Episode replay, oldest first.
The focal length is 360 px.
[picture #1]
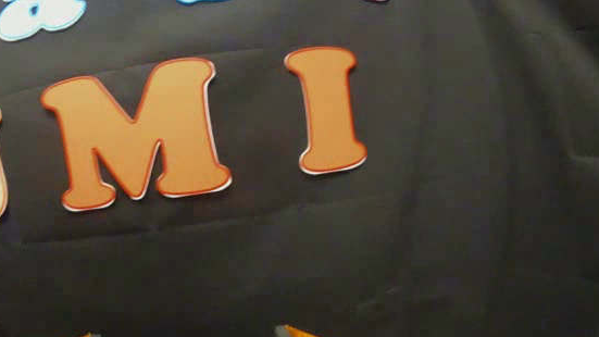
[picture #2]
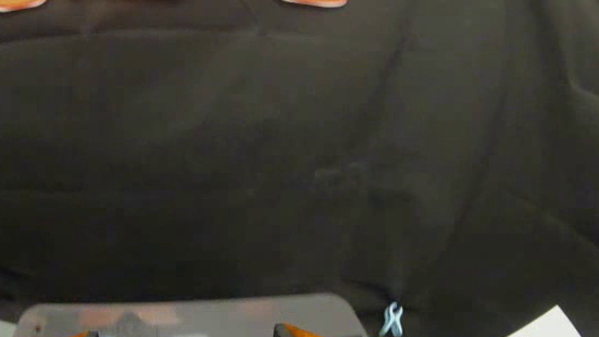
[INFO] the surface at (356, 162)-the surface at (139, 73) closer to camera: The surface at (139, 73)
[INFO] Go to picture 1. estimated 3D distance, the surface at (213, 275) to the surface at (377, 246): 408 mm
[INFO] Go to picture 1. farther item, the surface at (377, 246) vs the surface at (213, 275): The surface at (377, 246)
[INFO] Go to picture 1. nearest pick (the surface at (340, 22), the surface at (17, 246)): The surface at (17, 246)
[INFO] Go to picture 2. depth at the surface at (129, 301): 836 mm
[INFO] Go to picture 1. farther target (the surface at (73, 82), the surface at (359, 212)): The surface at (359, 212)
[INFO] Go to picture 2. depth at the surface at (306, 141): 755 mm
